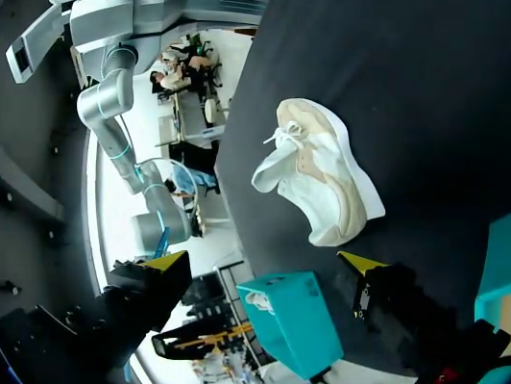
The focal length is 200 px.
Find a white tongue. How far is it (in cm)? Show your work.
Location: (277, 166)
Endpoints: (255, 187), (296, 148)
Apparent size = sqrt((296 - 255)**2 + (187 - 148)**2) = 57 px
Actual size ~ 8.1 cm
Depth = focal length * actual size / apparent size = 200 * 8.1 / 57 = 28.4 cm
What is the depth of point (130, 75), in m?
0.473
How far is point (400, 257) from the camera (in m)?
0.252
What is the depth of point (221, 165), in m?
1.069
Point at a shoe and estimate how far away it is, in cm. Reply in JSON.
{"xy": [315, 172], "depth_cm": 27.2}
